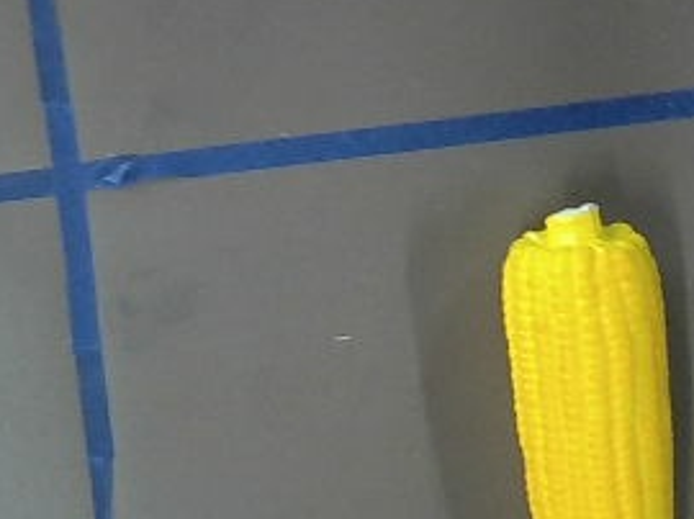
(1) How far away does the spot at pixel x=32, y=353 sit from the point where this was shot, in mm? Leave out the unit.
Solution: 408
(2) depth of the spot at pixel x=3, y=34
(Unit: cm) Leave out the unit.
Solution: 39
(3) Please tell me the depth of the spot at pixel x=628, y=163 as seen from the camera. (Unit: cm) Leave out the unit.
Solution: 43
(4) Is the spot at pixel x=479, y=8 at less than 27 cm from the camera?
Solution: no
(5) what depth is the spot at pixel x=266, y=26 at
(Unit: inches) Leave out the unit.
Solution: 16
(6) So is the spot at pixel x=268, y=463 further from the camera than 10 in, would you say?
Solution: yes
